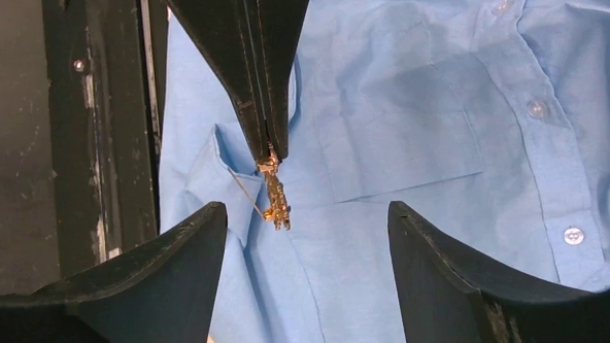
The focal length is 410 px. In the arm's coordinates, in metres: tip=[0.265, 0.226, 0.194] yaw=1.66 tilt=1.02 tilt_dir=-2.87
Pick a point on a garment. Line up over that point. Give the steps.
Garment: at (469, 84)
Going straight down, the gripper lands at: (377, 209)
Gap right in the picture ≈ 0.068 m
Gap up in the picture ≈ 0.080 m
Picture right, in the arm's axes = (cos(yaw), sin(yaw)) = (cos(1.66), sin(1.66)) = (-0.089, 0.996)
Picture up, in the arm's axes = (-sin(yaw), cos(yaw)) = (-0.996, -0.089)
Move = gap right × picture right + gap up × picture up = 0.068 × (-0.089, 0.996) + 0.080 × (-0.996, -0.089) = (-0.086, 0.061) m
Target = tip + move = (0.265, 0.226) + (-0.086, 0.061) = (0.179, 0.287) m
Distance to move = √((-0.086)² + 0.061²) = 0.105 m
Already lined up (within 0.02 m)? 0.105 ≥ 0.02, so no
